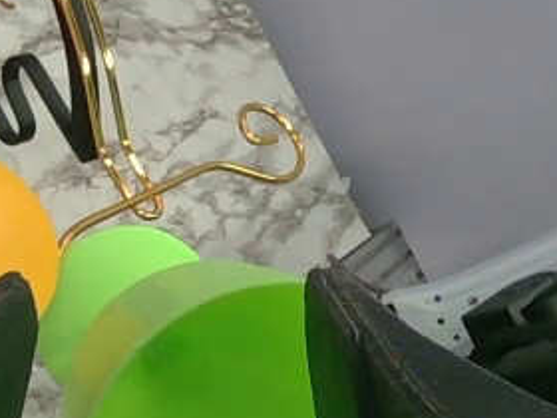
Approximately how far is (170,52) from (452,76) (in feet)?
1.04

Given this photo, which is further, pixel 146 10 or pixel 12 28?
pixel 146 10

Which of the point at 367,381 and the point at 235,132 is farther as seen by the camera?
the point at 235,132

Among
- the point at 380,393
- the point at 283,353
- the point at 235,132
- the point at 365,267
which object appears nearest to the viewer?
the point at 380,393

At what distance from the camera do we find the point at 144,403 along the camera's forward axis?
15.6 centimetres

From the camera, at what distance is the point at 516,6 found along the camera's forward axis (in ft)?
2.73

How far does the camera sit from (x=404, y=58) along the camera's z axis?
91.2cm

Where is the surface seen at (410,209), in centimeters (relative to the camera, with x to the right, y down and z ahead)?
(15.9, 0.1, 96.9)

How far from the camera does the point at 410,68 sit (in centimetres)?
91.1

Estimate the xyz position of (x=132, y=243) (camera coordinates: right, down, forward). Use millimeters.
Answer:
(-59, 14, 311)

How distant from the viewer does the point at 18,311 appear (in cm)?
13.1

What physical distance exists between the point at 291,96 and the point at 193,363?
80.9 centimetres

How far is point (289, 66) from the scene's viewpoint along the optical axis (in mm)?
987

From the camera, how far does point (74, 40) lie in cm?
32.8

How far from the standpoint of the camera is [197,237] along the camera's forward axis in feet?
2.44

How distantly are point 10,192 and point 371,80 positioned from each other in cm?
70.8

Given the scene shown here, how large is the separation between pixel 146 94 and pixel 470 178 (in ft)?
1.28

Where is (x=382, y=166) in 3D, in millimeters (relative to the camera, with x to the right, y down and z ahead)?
(125, -53, 968)

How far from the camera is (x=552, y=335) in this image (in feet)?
1.28

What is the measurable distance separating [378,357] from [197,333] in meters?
0.06

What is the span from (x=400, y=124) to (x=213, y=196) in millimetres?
276

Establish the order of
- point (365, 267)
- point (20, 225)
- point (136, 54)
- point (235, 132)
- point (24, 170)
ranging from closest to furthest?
point (20, 225) < point (24, 170) < point (136, 54) < point (235, 132) < point (365, 267)

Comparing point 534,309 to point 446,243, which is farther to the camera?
point 446,243
